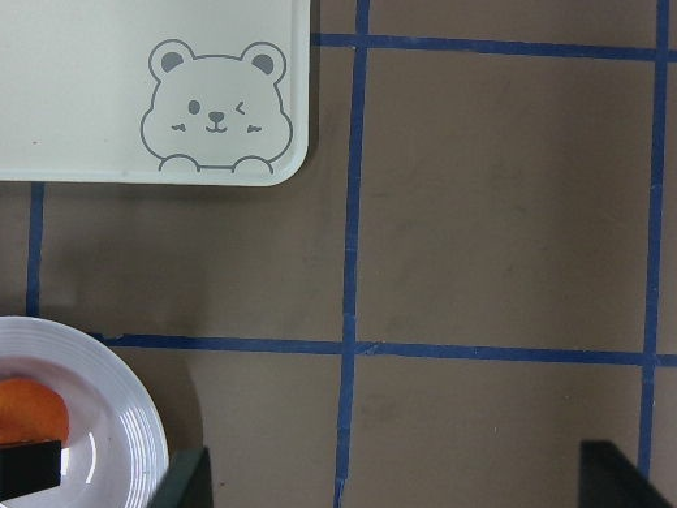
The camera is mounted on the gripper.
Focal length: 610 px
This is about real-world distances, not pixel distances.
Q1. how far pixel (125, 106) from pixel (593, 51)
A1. about 36.5 cm

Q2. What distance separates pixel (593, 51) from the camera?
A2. about 46.6 cm

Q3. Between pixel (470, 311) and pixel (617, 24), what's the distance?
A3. about 25.3 cm

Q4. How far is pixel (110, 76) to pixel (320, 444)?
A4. about 32.9 cm

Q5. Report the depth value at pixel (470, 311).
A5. about 47.6 cm

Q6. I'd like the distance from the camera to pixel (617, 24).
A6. about 46.5 cm

